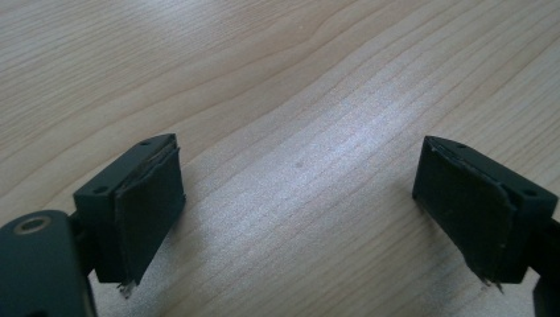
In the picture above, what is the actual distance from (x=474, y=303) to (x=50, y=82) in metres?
0.181

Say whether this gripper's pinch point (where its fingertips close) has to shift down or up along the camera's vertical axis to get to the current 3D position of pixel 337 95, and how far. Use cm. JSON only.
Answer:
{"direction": "up", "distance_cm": 2.9}

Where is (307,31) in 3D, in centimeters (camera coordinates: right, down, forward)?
(1.3, -6.1, 13.6)

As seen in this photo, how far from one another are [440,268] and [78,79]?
159 millimetres

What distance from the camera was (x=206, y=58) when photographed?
127 mm

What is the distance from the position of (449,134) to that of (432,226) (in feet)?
0.131

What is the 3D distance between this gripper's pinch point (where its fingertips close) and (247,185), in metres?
0.024

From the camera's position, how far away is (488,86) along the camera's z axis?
0.412ft

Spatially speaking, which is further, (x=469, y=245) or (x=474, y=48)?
(x=474, y=48)

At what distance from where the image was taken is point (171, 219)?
86mm

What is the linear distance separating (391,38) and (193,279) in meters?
0.132

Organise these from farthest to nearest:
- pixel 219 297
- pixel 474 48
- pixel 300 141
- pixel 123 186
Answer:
pixel 474 48
pixel 300 141
pixel 219 297
pixel 123 186

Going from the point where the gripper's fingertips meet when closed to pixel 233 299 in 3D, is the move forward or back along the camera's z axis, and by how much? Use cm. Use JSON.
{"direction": "back", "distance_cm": 2.1}

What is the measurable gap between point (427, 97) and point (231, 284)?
0.108 metres

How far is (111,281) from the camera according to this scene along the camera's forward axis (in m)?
0.065

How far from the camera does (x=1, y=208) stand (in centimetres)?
9.9

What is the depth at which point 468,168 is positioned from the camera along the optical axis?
0.241ft

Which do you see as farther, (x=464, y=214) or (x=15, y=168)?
(x=15, y=168)

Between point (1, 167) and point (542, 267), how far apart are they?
0.167 metres

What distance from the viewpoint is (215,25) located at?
0.444ft

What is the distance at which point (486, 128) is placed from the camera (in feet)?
0.385

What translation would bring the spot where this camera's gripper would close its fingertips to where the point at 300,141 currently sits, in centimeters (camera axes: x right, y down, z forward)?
(-0.2, -0.9, 0.1)

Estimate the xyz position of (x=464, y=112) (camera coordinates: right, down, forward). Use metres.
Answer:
(0.078, -0.019, 0.120)

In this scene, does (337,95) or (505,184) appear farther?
(337,95)

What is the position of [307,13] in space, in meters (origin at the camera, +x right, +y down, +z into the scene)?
(0.013, -0.071, 0.140)

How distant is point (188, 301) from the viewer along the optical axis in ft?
0.294

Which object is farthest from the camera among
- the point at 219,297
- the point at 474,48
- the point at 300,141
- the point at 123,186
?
the point at 474,48
